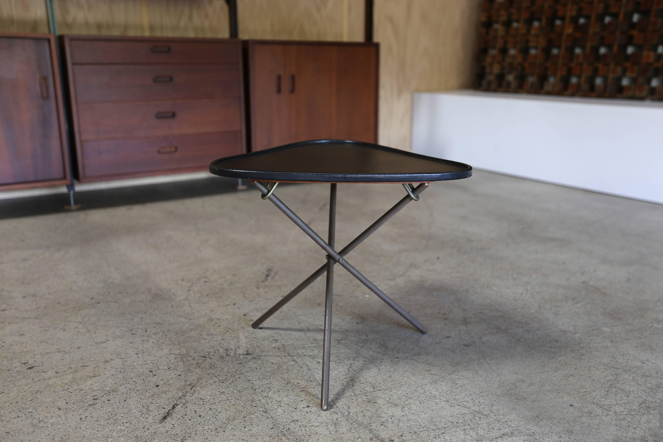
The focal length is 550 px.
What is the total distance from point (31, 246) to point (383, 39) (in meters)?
3.01

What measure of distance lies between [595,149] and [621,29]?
3.17ft

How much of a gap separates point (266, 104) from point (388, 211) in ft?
7.63

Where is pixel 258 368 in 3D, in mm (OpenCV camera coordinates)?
(-199, 403, 1513)

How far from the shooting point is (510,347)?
1630 mm

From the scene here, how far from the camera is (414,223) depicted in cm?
286

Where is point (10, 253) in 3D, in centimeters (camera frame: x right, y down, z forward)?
(-139, 14, 240)

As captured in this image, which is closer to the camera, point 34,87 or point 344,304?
point 344,304

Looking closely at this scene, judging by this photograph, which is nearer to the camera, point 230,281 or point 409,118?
point 230,281

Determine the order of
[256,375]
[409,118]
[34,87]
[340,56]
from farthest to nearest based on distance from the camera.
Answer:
1. [409,118]
2. [340,56]
3. [34,87]
4. [256,375]

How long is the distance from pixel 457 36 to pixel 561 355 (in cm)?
383

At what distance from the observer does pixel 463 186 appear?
147 inches

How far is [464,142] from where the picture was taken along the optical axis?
4.21 metres

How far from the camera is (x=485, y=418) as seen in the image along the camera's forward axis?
1.30 meters

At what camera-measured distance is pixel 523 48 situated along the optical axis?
4418mm

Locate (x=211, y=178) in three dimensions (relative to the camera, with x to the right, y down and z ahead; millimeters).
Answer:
(-853, -305, 3943)

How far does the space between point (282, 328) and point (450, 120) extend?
301cm

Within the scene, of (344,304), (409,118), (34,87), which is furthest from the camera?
(409,118)

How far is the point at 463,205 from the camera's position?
324 centimetres

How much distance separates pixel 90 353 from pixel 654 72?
3.72m

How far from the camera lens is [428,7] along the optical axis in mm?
4562

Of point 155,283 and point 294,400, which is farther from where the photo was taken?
point 155,283

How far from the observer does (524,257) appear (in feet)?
7.79
